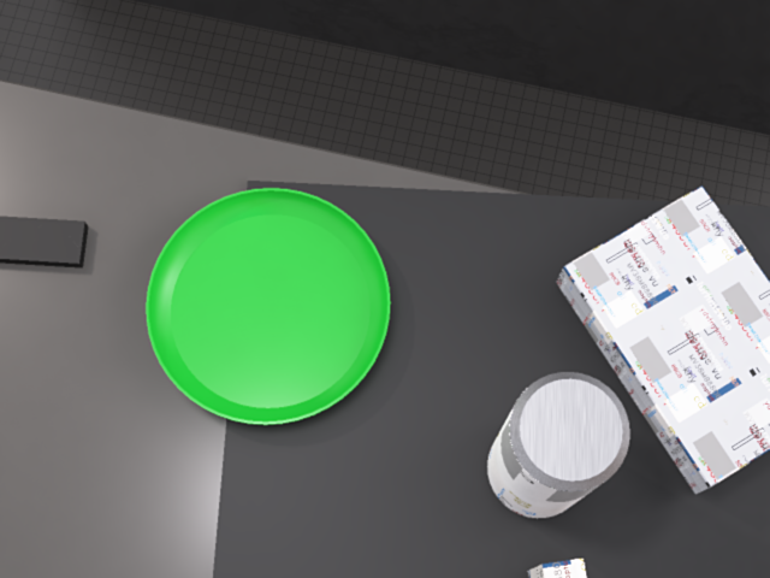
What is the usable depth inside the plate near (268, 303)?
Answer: 13 mm
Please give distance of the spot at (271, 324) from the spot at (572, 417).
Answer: 209 mm
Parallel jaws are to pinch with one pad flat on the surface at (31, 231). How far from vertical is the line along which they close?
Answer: 0 deg
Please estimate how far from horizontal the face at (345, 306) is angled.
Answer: 0 deg
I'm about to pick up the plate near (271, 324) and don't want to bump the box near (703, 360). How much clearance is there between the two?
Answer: 94 mm
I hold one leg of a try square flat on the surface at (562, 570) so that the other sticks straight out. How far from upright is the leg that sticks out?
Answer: 1 deg
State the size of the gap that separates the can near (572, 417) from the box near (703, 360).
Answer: 40 mm
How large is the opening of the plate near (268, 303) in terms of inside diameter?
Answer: 131 mm
